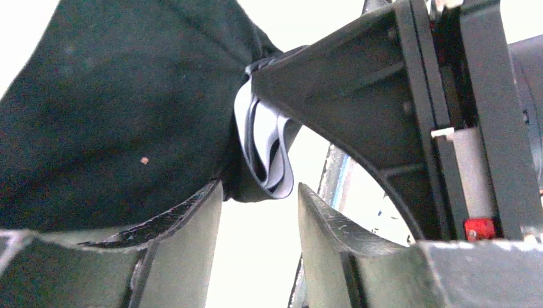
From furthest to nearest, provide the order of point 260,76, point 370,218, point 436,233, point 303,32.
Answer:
point 370,218 > point 303,32 > point 260,76 > point 436,233

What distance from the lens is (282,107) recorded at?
13.8 cm

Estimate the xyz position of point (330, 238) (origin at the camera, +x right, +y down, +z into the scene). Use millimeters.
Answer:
(16, 22, 75)

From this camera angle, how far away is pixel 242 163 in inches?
5.67

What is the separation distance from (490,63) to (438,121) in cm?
2.3

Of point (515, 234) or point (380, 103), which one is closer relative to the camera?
point (515, 234)

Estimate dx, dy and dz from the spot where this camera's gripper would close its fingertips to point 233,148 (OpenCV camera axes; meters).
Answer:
(-0.013, -0.021, -0.007)

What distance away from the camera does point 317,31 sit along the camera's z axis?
0.211 m

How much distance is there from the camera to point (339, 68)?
4.82 inches

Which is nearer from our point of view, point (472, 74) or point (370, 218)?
point (472, 74)

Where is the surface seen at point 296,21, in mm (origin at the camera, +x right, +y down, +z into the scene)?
(17, -89, 183)

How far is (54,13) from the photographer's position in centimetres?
7.4

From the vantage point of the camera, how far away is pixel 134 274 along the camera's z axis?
0.054 meters

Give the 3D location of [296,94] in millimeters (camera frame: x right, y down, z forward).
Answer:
(13, -30, 134)

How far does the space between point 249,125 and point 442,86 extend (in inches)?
3.25

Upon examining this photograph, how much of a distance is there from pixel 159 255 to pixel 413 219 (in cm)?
9.1

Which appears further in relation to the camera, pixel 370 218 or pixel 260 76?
pixel 370 218

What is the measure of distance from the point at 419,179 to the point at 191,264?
9.0 centimetres

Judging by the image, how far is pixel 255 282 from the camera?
0.777 feet

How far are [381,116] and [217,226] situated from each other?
9.0 centimetres

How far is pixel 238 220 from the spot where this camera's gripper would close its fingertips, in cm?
5.0

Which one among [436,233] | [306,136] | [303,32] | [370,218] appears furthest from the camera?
[370,218]

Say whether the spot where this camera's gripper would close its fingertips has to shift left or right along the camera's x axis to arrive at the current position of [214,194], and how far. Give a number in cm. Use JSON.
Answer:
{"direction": "left", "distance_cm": 2.0}

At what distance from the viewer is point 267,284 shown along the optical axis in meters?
0.262

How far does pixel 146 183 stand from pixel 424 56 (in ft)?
0.368

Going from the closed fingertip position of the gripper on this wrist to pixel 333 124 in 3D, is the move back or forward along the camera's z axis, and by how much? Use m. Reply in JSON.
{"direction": "back", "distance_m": 0.023}

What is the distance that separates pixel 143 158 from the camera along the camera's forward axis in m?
0.103
